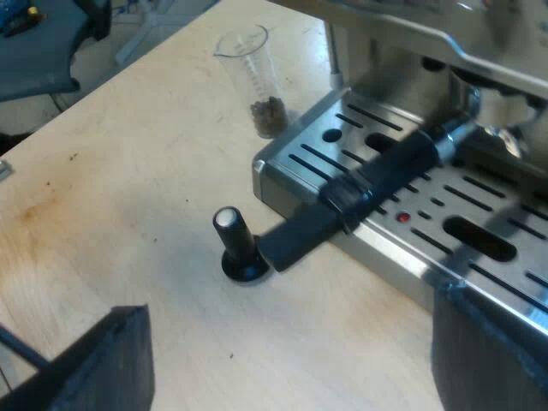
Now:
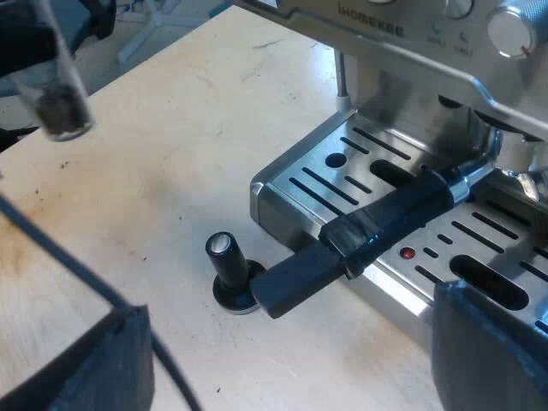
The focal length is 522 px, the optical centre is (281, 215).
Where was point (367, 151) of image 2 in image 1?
[362, 126]
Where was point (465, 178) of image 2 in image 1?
[449, 136]
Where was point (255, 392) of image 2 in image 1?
[266, 355]
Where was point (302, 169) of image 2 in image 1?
[301, 145]
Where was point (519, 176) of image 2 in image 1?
[500, 133]
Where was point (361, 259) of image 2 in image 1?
[357, 214]
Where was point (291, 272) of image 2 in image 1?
[292, 230]
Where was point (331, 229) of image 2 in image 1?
[329, 189]
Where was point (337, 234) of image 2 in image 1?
[335, 193]
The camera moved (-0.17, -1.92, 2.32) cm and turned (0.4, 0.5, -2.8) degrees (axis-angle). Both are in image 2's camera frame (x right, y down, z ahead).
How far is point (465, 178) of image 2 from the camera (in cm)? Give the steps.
Same point in image 1: (449, 136)
Lens distortion: small
With the camera's turn undone = (449, 136) rotated by (-0.4, -0.5, 2.8) degrees = (447, 148)
Parallax in y = 148 − 178 = -30 px
Pixels from centre = 148 − 215 = -67 px
Depth = (focal length × move down − pixels from centre × move ahead) ÷ parallax = (522 × (-1.92) − (-67) × 2.32) ÷ (-30) = (-1002.24 − (-155.44)) ÷ (-30) = -846.8 ÷ (-30) = 28.2 cm
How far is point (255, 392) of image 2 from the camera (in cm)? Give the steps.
Same point in image 1: (266, 355)
Lens distortion: small
With the camera's turn undone = (266, 355) rotated by (-0.4, -0.5, 2.8) degrees = (254, 358)
Parallax in y = 358 − 392 = -34 px
Pixels from centre = 358 − 215 = 143 px
Depth = (focal length × move down − pixels from centre × move ahead) ÷ parallax = (522 × (-1.92) − 143 × 2.32) ÷ (-34) = (-1002.24 − 331.76) ÷ (-34) = -1334 ÷ (-34) = 39.2 cm
